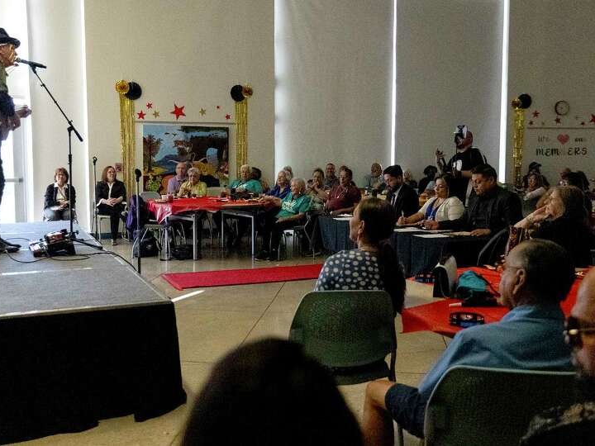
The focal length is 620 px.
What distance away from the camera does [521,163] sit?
13225mm

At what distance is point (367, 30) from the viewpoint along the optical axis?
40.4 ft

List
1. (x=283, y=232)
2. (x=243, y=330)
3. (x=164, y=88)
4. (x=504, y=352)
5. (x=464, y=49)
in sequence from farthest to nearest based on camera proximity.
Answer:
(x=464, y=49) > (x=164, y=88) > (x=283, y=232) > (x=243, y=330) > (x=504, y=352)

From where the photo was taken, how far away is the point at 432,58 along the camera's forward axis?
42.0 feet

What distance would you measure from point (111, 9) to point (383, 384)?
10.1m

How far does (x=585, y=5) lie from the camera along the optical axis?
1357cm

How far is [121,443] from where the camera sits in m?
2.91

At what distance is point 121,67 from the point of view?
35.3 ft

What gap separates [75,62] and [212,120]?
2.55 meters

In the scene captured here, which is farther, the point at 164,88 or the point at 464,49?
the point at 464,49

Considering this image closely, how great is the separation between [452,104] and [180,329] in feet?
31.7

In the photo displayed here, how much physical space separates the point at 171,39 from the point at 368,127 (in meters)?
4.16

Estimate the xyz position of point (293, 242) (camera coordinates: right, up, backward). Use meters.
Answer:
(-0.06, -0.31, -9.73)

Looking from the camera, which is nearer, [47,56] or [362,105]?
[47,56]

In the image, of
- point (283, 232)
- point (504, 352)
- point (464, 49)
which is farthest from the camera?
point (464, 49)

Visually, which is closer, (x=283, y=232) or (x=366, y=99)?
(x=283, y=232)

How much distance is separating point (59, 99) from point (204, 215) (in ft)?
11.0

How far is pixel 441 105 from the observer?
1291cm

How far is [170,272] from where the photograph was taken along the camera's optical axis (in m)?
7.51

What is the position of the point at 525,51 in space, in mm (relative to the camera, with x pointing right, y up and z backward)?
(4889, 3670, -13265)

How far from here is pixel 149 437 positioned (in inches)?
117

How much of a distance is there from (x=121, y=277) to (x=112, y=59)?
7978mm

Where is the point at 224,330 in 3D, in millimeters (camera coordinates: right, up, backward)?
(-583, -859, -4913)
